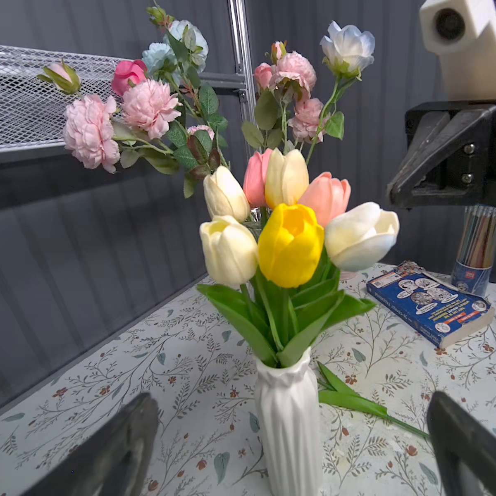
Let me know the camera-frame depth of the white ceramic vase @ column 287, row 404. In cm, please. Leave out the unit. 23.6
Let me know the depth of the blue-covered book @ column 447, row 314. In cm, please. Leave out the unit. 49.8
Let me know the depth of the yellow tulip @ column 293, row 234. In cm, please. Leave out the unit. 13.5
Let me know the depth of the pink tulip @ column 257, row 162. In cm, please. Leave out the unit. 23.0
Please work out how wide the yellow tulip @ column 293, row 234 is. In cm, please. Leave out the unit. 3.2
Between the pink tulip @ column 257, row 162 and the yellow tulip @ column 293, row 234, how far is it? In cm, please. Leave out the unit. 11.6
